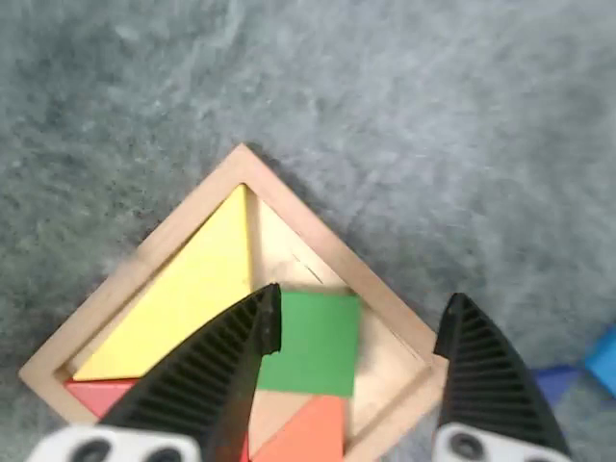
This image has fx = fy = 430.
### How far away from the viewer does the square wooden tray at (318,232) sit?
15.8 centimeters

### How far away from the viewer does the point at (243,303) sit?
11.5 centimeters

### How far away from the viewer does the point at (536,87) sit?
16.1 centimeters

